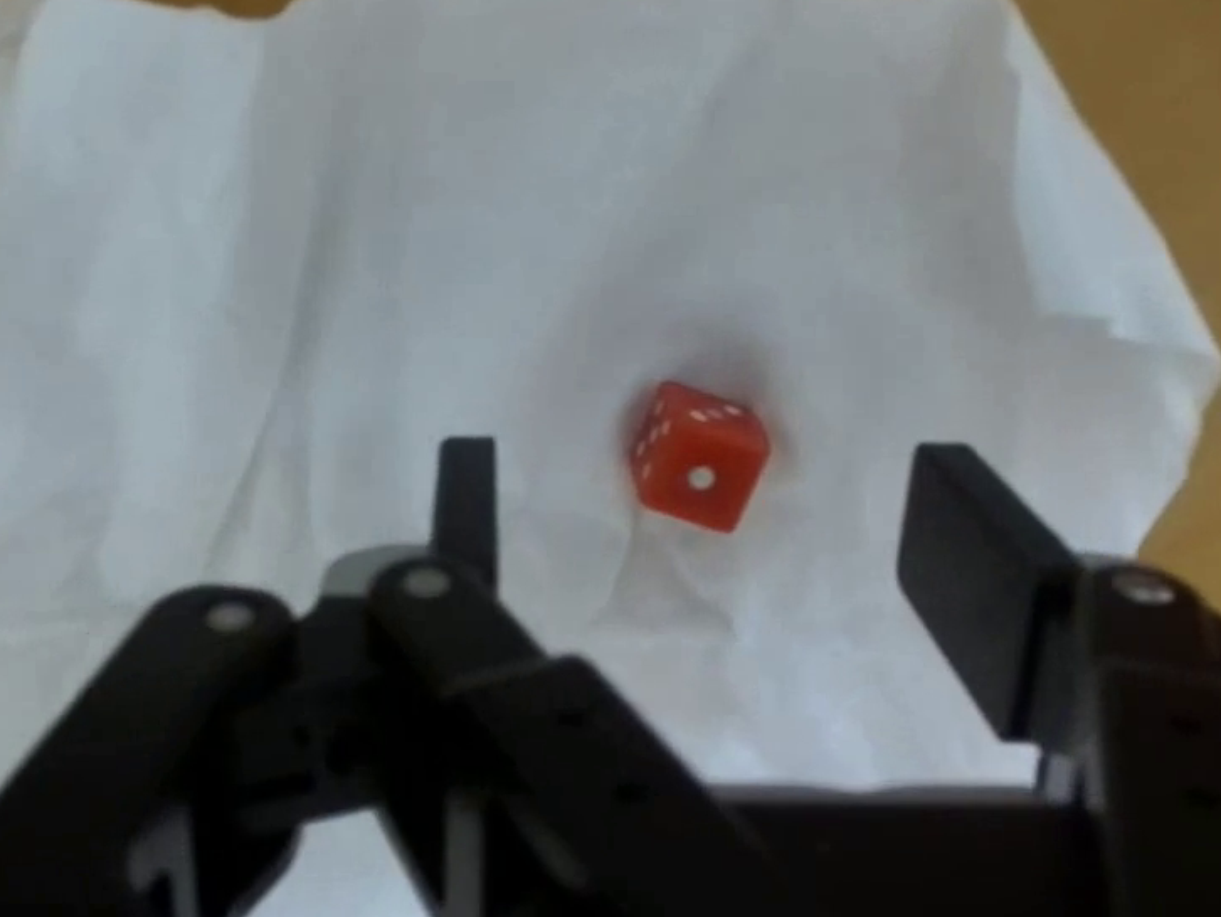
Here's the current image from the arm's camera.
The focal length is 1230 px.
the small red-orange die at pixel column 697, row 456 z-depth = 17.5 cm
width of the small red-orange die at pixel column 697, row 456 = 1.9 cm
